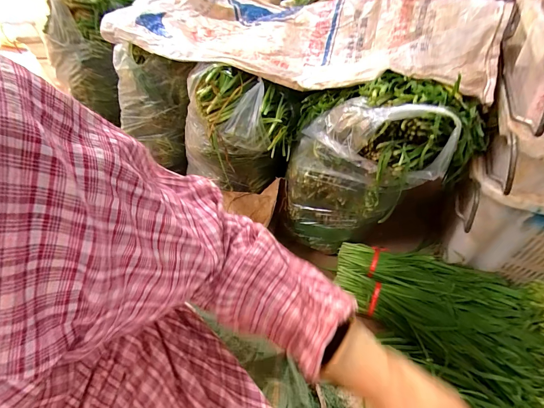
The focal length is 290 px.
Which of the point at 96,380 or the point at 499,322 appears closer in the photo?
the point at 96,380

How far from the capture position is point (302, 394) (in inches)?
21.97

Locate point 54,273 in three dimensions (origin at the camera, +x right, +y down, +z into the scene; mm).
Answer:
(-115, 37, 153)

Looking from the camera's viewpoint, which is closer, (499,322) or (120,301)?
(120,301)

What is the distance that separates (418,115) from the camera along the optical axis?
471 mm

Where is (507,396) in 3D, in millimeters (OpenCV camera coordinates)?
(450, 367, 554)

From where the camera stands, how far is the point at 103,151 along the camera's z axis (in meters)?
0.17

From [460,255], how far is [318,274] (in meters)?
0.56

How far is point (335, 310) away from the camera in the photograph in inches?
10.85

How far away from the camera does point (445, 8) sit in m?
0.64

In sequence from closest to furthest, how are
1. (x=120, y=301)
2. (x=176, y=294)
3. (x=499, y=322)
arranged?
1. (x=120, y=301)
2. (x=176, y=294)
3. (x=499, y=322)

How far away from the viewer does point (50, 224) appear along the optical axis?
14.4cm

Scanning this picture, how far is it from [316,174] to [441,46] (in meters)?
0.34

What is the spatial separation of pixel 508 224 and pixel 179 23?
3.148 ft

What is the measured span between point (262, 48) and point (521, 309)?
2.807 feet

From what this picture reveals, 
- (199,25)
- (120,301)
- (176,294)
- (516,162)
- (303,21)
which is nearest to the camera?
(120,301)

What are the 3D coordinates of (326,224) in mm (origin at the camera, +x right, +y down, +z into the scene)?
(144, 54, 766)

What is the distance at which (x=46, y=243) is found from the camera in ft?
0.48

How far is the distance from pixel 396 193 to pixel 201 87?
49.7 cm

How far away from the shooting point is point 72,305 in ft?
0.54

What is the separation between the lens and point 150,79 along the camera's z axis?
829 millimetres

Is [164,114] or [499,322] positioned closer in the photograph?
[499,322]

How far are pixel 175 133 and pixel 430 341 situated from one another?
0.92 meters
